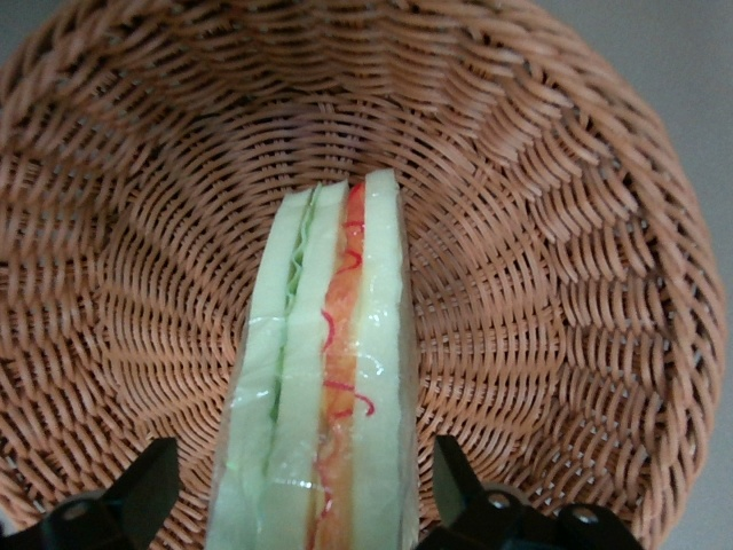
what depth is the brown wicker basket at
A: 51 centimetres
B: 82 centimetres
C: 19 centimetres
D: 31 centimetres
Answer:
C
